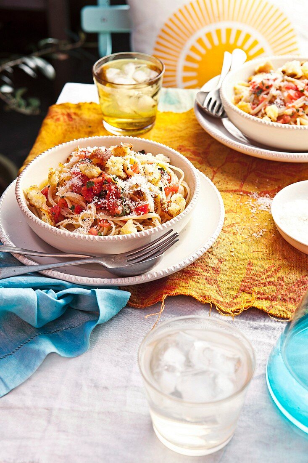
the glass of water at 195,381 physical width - 86 millimeters
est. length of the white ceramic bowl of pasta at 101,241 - 192 millimeters
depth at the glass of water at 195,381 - 564 millimeters
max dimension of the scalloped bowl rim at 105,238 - 189 millimeters
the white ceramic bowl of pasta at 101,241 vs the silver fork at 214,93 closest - the white ceramic bowl of pasta
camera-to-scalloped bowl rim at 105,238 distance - 695 millimeters
